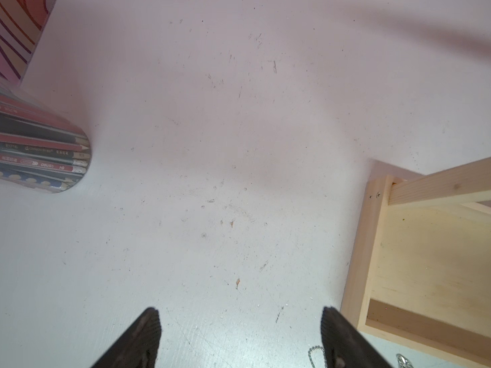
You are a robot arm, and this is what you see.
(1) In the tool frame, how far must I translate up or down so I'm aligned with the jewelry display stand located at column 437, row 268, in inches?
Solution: 3.9 inches down
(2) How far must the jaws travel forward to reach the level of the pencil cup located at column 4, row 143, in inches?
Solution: Around 4.6 inches
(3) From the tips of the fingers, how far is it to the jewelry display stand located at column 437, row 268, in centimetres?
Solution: Around 28.2 centimetres
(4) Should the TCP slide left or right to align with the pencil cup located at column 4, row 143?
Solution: Left
